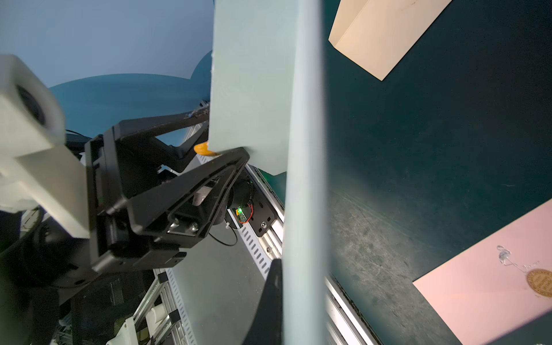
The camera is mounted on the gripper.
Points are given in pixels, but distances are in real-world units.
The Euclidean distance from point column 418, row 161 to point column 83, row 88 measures 67.3 cm.
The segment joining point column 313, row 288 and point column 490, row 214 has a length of 29.9 cm.
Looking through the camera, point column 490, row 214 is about 23.3 cm away.
